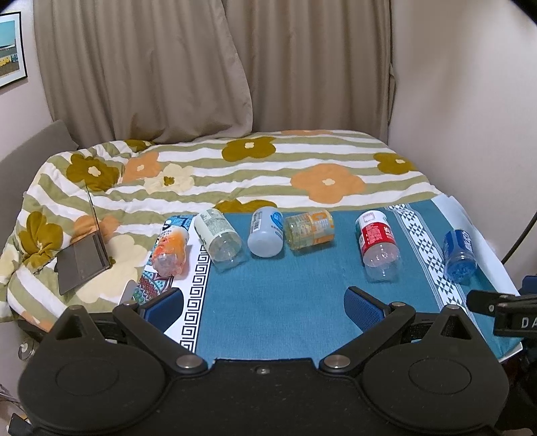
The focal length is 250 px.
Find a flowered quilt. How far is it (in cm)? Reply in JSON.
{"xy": [269, 168], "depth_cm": 104.3}
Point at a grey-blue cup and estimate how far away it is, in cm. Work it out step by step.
Pixel: (265, 231)
Edges: (263, 258), (270, 206)
Size in pixels = sqrt((270 - 263)^2 + (258 - 206)^2) = 52 px
Physical size ≈ 9.2 cm
Depth = focal length * physical size / size in pixels = 250 * 9.2 / 52 = 44.2 cm
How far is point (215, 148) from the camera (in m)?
1.213
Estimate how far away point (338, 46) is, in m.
1.110
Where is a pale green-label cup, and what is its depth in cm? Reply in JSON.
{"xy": [220, 238], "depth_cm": 40.9}
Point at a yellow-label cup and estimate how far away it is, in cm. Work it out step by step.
Pixel: (310, 230)
Edges: (306, 213), (313, 246)
Size in pixels = sqrt((313 - 306)^2 + (246 - 213)^2) = 34 px
Physical size ≈ 6.0 cm
Depth = focal length * physical size / size in pixels = 250 * 6.0 / 34 = 44.1 cm
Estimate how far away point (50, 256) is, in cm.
72.0
